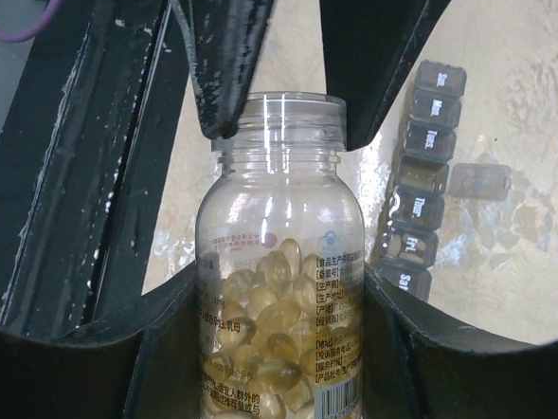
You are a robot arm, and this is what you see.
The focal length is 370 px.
Prompt: More than 0.2 m between the camera and the point at (437,151)?
Response: yep

Prompt: More than 0.2 m between the camera and the point at (493,42)?
Response: yep

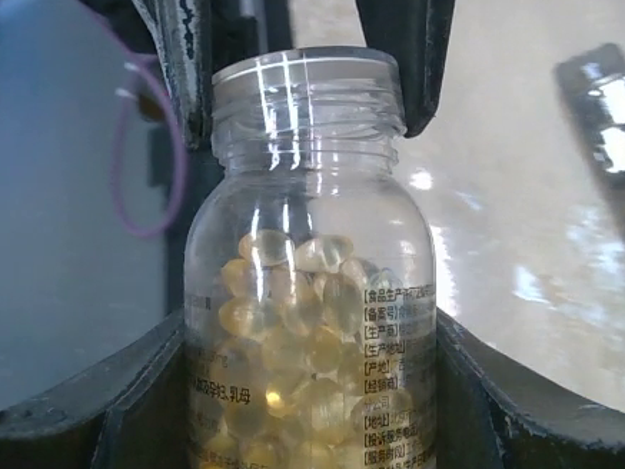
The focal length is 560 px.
Prompt: More than 0.2 m between the camera and the point at (321,196)?
Response: nope

Prompt: More than 0.2 m between the camera and the point at (242,175)?
Response: nope

